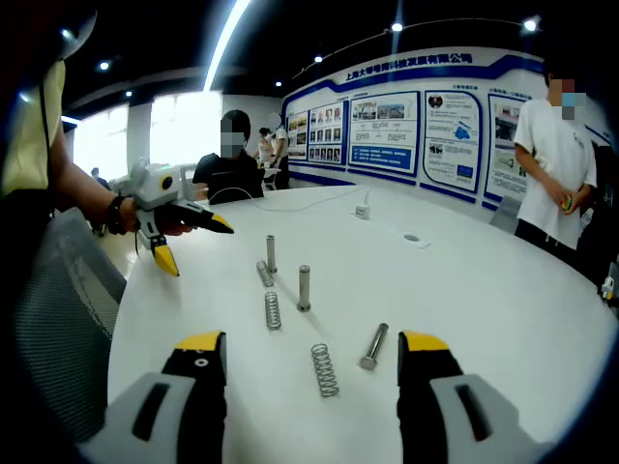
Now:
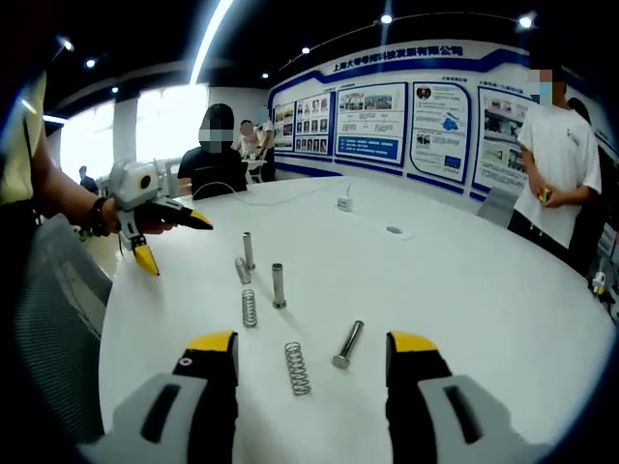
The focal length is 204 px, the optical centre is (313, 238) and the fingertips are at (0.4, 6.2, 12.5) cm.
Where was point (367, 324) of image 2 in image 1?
[390, 326]
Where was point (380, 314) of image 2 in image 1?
[402, 317]
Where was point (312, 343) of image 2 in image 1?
[337, 345]
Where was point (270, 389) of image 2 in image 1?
[296, 390]
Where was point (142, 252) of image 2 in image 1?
[162, 252]
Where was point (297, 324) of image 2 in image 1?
[321, 326]
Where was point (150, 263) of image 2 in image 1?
[170, 263]
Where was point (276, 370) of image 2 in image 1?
[301, 372]
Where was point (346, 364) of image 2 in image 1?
[373, 365]
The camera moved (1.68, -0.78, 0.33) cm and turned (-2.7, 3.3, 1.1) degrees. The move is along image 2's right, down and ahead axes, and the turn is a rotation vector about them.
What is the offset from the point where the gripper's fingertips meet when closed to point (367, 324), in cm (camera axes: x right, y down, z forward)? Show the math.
In image 1: (390, 326)
Lens distortion: too large to triangulate
Depth by eye: about 21.4 cm
Right of the camera: about 6.3 cm
Down from the camera: about 9.9 cm
From the fingertips = (right, down, depth) - fingertips = (6.3, 9.9, 21.4) - (0.4, 6.2, 12.5) = (5.9, 3.7, 8.9) cm
Between the fingers? no
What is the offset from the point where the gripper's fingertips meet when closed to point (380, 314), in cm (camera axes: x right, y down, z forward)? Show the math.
In image 1: (402, 317)
Lens distortion: too large to triangulate
Depth by eye: about 22.7 cm
Right of the camera: about 8.2 cm
Down from the camera: about 9.3 cm
From the fingertips = (right, down, depth) - fingertips = (8.2, 9.3, 22.7) - (0.4, 6.2, 12.5) = (7.8, 3.1, 10.2) cm
Between the fingers? no
